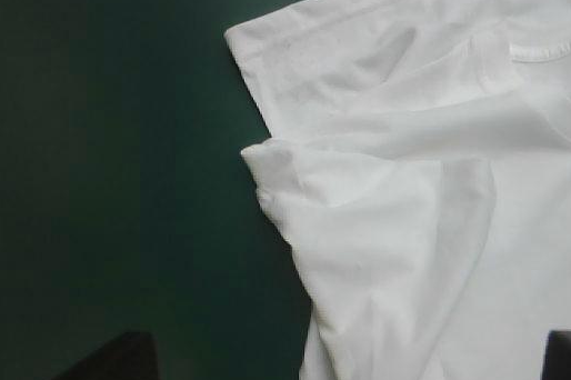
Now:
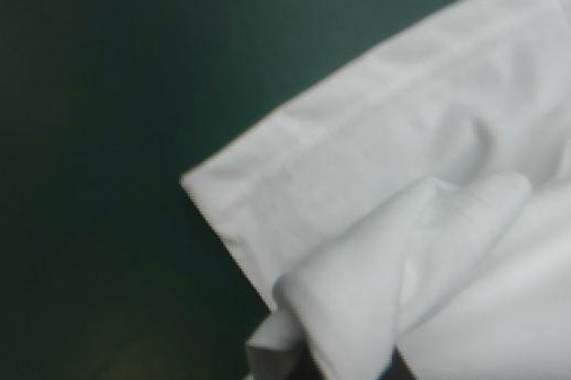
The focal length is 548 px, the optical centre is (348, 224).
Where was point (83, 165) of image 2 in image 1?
[174, 48]
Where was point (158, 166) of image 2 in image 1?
[219, 51]
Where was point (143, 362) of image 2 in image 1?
[196, 170]
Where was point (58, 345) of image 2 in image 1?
[143, 156]
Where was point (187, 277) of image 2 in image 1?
[230, 118]
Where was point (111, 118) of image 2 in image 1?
[194, 22]
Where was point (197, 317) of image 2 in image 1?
[233, 143]
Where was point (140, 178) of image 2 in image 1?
[207, 57]
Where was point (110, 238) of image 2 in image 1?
[184, 92]
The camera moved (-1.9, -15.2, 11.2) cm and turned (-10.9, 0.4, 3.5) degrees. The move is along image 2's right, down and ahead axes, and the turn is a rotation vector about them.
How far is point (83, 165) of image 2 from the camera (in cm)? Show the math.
Match in image 1: (174, 48)
Lens distortion: small
With the camera's turn undone = (174, 48) rotated by (10.9, -0.4, -3.5) degrees = (140, -64)
Parallax in y = -64 - 165 = -229 px
Pixels from centre = -64 - 224 = -288 px
Depth = (focal length · move down - pixels from centre · move ahead) / parallax = (548 · (-15.2) - (-288) · 11.2) / (-229) = (-8329.6 - (-3225.6)) / (-229) = -5104 / (-229) = 22.3 cm
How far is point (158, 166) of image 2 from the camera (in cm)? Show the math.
Match in image 1: (219, 51)
Lens distortion: small
With the camera's turn undone = (219, 51) rotated by (10.9, -0.4, -3.5) degrees = (190, -64)
Parallax in y = -64 - 166 = -230 px
Pixels from centre = -64 - 224 = -288 px
Depth = (focal length · move down - pixels from centre · move ahead) / parallax = (548 · (-15.2) - (-288) · 11.2) / (-230) = (-8329.6 - (-3225.6)) / (-230) = -5104 / (-230) = 22.2 cm
